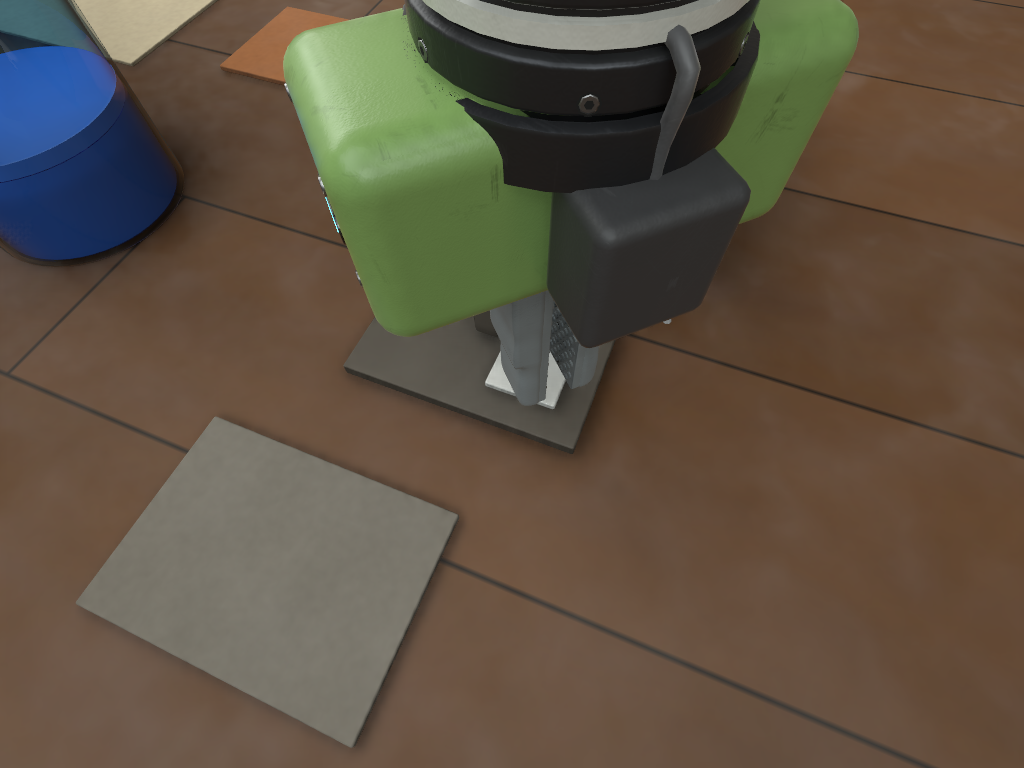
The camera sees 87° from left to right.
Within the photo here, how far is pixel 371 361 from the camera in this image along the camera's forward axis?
26.6cm

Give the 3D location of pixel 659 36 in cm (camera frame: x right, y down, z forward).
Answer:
(2.2, -5.1, 7.9)

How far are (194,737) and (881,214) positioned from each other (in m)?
0.424

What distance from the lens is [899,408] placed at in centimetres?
25.6

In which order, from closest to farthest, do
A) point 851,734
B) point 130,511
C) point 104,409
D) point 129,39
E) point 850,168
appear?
point 851,734, point 130,511, point 104,409, point 850,168, point 129,39

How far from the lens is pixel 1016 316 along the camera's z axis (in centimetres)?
28.1

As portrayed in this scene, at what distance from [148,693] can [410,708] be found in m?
0.099

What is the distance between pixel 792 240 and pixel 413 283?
10.90 inches

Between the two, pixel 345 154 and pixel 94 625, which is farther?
pixel 94 625

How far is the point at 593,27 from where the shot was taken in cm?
7.6

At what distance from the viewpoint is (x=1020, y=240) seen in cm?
30.8

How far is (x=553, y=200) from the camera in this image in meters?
0.105

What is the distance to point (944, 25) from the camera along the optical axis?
41.9 centimetres

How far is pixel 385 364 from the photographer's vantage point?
0.265 m

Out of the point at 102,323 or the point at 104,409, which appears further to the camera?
the point at 102,323

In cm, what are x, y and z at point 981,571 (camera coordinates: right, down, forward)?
(19.1, 7.6, 21.9)

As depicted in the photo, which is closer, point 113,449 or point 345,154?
point 345,154

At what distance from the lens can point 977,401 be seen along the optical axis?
0.257 meters

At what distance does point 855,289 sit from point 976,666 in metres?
0.181

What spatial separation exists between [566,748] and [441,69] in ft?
0.693

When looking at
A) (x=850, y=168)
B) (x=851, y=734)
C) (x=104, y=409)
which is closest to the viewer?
(x=851, y=734)

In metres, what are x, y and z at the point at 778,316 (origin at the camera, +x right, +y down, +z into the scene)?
(0.140, -0.036, 0.284)

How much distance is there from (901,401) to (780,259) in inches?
3.83
